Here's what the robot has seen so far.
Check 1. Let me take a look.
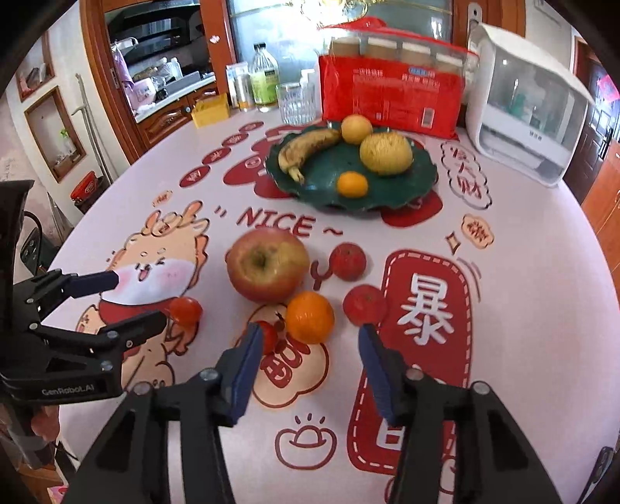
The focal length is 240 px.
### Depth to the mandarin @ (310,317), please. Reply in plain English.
The camera is 158 millimetres from the mandarin @ (310,317).

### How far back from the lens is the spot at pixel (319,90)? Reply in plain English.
It's about 379 millimetres away.

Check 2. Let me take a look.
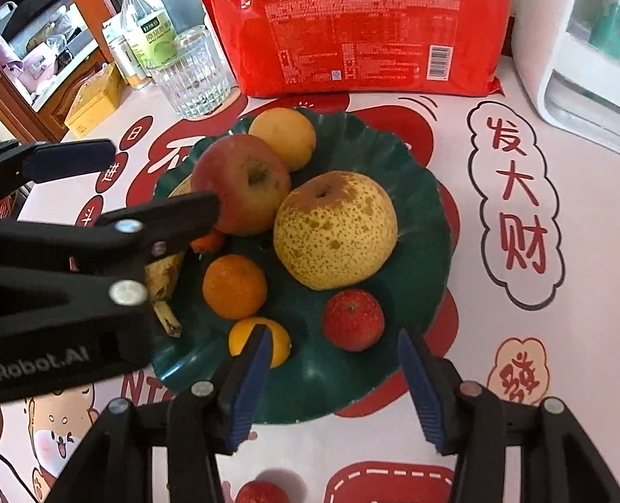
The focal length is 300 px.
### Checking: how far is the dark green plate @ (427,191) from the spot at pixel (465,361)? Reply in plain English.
Estimated: 111 millimetres.

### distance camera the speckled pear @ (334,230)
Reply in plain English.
141 millimetres.

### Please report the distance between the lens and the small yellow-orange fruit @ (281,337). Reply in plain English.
The depth is 158 millimetres.

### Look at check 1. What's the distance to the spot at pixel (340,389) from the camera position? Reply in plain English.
It's roughly 157 millimetres from the lens.

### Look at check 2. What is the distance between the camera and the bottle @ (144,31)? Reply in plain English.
Roughly 279 millimetres.

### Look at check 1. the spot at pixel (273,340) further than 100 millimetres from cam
yes

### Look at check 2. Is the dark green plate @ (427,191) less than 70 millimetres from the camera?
no

